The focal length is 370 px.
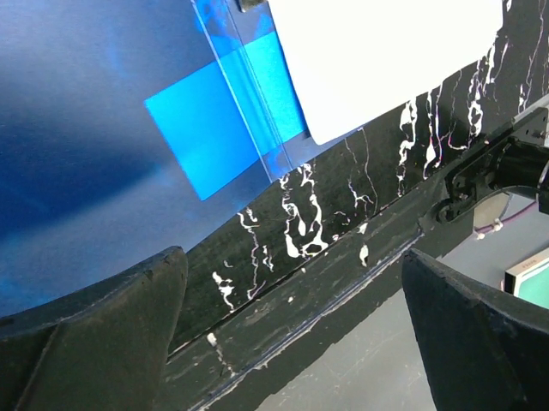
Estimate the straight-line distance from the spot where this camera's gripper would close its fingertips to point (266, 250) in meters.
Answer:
0.151

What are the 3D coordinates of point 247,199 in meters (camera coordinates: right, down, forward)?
(-0.019, -0.004, 0.269)

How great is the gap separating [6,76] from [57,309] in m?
0.144

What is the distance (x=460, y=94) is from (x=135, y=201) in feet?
1.051

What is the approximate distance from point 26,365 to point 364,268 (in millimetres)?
345

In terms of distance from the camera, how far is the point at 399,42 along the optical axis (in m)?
0.290

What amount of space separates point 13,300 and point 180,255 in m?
0.134

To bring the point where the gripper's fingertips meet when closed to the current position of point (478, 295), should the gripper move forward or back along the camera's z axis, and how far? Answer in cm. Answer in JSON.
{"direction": "back", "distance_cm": 6.0}

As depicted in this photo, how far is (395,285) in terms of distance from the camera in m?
0.417

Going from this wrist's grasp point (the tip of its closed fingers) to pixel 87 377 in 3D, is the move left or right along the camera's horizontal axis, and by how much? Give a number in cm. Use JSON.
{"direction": "left", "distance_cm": 4.8}

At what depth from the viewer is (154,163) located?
0.746 feet

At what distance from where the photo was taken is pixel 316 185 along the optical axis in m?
0.302

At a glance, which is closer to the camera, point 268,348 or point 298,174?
point 298,174

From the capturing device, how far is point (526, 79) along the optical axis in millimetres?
416

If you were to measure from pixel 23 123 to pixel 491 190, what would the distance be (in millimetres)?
473

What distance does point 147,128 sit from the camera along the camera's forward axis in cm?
21.8

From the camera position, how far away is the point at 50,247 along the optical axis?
214 millimetres

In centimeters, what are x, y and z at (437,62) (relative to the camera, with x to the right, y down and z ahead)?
(14.5, -12.8, 32.1)

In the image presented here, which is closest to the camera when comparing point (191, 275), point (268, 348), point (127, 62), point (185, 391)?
point (127, 62)

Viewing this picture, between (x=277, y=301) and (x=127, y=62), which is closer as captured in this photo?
(x=127, y=62)

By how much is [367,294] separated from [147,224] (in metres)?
0.255

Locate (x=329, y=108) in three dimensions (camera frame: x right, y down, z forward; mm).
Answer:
(42, -73, 277)

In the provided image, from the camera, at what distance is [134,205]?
0.229 meters

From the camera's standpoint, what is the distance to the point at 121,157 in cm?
21.6

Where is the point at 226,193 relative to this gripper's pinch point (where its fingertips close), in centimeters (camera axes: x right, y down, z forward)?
(-4.0, -2.7, 11.0)

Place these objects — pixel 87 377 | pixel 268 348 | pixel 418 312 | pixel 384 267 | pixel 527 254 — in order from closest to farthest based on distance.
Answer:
pixel 87 377, pixel 418 312, pixel 268 348, pixel 384 267, pixel 527 254

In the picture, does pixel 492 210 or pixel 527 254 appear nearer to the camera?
pixel 492 210
